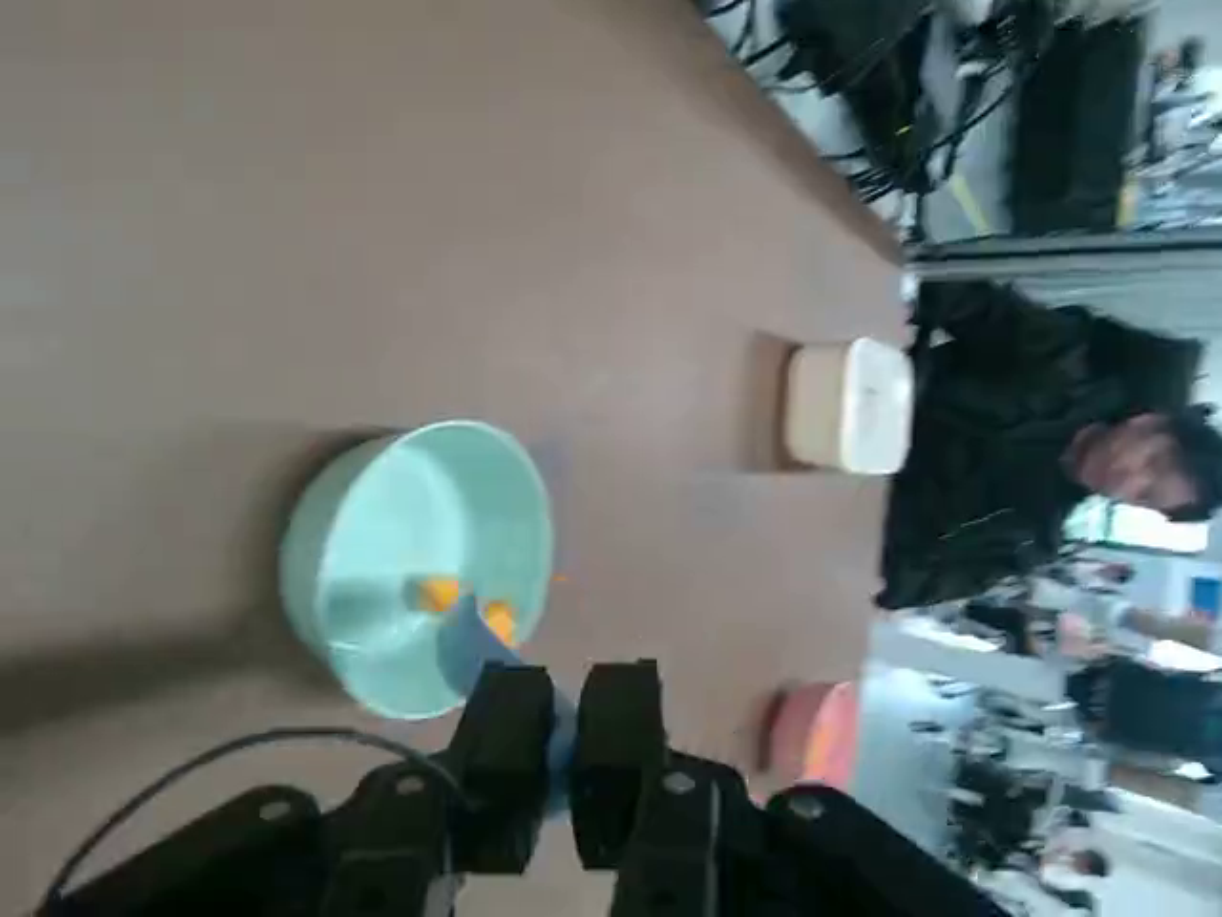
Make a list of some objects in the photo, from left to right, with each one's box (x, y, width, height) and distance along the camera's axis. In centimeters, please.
mint green bowl: [279, 420, 275, 300], 34.5 cm
orange piece: [416, 577, 48, 36], 33.5 cm
white plastic container: [785, 338, 130, 138], 62.3 cm

